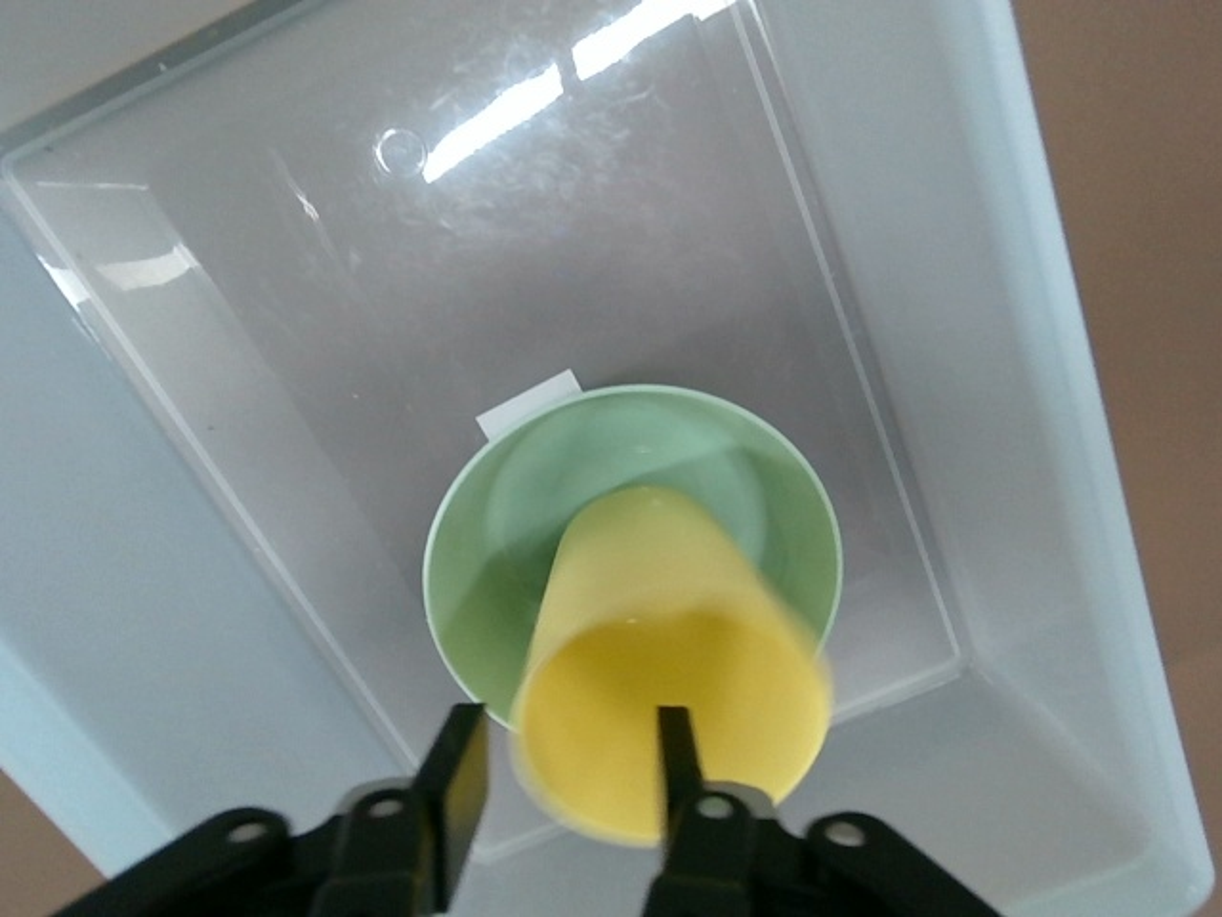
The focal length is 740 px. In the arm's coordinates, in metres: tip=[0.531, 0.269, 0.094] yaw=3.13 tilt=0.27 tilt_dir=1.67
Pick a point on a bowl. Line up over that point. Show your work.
Bowl: at (516, 554)
Spot straight below the gripper: (577, 539)
Offset right in the image ≈ -0.021 m
Offset up in the image ≈ -0.004 m
Image right, in the arm's axes = (cos(yaw), sin(yaw)) = (cos(3.13), sin(3.13)) = (-1.000, 0.012)
Image up, in the arm's axes = (-sin(yaw), cos(yaw)) = (-0.012, -1.000)
Move = offset right * image right + offset up * image up = -0.021 * (-1.000, 0.012) + (-0.004) * (-0.012, -1.000) = (0.021, 0.004) m
New position = tip + move = (0.531, 0.269) + (0.021, 0.004) = (0.552, 0.273) m
Distance to move = sqrt(0.021^2 + 0.004^2) = 0.021 m
Lined up already (within 0.02 m)? 0.021 >= 0.02, so no
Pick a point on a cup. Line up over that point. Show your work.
Cup: at (669, 650)
Spot straight below the gripper: (577, 539)
Offset right in the image ≈ 0.030 m
Offset up in the image ≈ -0.027 m
Image right, in the arm's axes = (cos(yaw), sin(yaw)) = (cos(3.13), sin(3.13)) = (-1.000, 0.012)
Image up, in the arm's axes = (-sin(yaw), cos(yaw)) = (-0.012, -1.000)
Move = offset right * image right + offset up * image up = 0.030 * (-1.000, 0.012) + (-0.027) * (-0.012, -1.000) = (-0.030, 0.027) m
New position = tip + move = (0.531, 0.269) + (-0.030, 0.027) = (0.501, 0.296) m
Distance to move = sqrt((-0.030)^2 + 0.027^2) = 0.040 m
Lined up already (within 0.02 m)? 0.040 >= 0.02, so no
